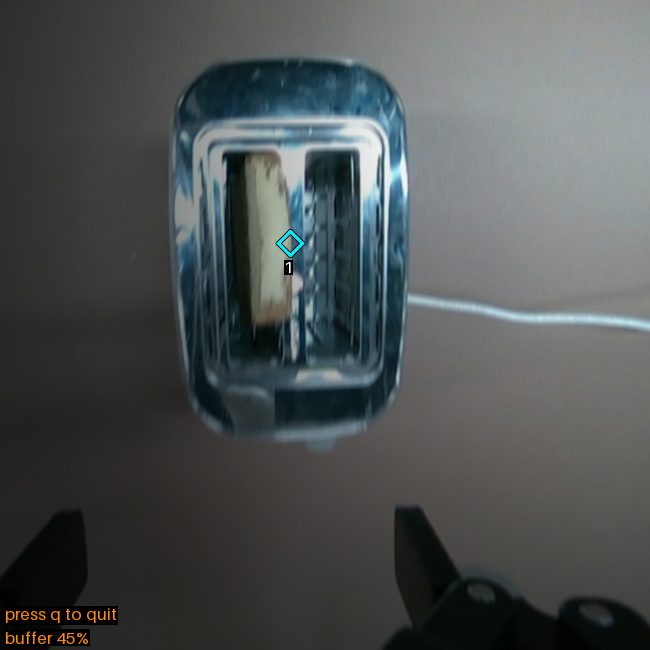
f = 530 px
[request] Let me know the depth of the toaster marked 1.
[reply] 29.7 centimetres.
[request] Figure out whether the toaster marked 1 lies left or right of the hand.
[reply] Right.
